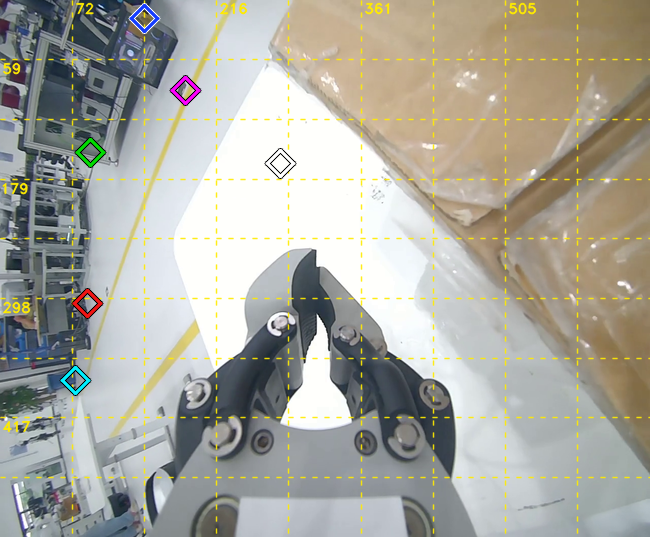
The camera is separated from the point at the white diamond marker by 0.32 m.
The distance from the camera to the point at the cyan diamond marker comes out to 4.06 m.
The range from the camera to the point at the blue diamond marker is 1.67 m.
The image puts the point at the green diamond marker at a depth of 2.53 m.
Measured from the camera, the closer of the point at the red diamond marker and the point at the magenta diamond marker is the point at the magenta diamond marker.
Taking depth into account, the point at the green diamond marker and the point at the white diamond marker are 3.52 m apart.
